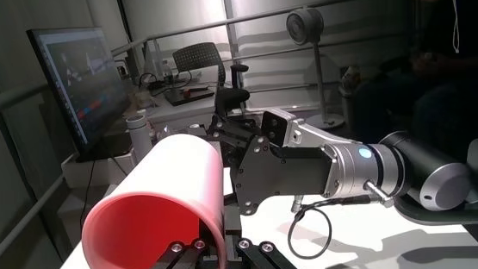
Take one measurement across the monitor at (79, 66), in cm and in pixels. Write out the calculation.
Physical span ≈ 35.4 cm
Opposite edges: (63, 29), (106, 129)
Span in the image = √((106 − 63)² + (129 − 29)²) = 109 px
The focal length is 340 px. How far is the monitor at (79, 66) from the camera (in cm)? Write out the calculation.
Depth = focal length × physical span ÷ span in the image = 340 × 35.4 ÷ 109 = 110.4 cm
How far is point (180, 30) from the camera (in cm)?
310.4
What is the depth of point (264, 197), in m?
0.340
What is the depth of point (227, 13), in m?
2.976
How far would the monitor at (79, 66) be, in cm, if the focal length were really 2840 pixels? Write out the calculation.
Depth = focal length × physical span ÷ span in the image = 2840 × 35.4 ÷ 109 = 922.3 cm
